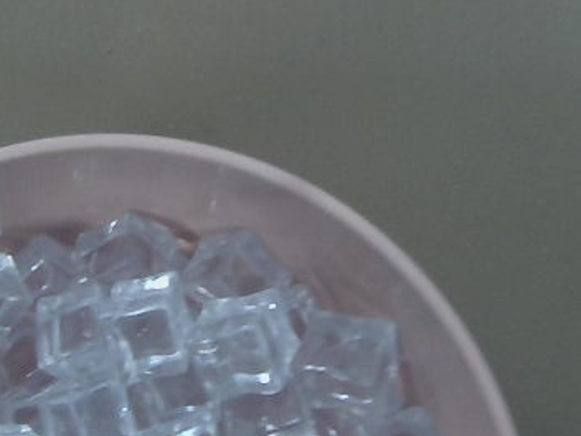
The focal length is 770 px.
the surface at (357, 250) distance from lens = 20.1 centimeters.
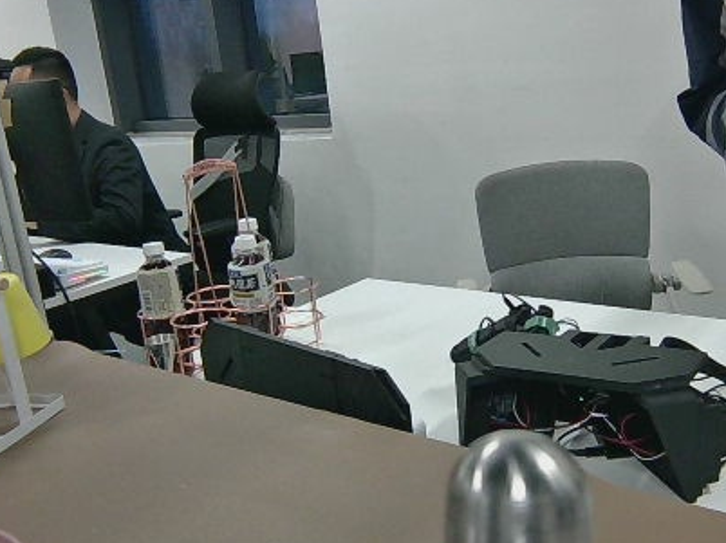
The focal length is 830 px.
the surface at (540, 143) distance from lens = 265.6 centimeters.
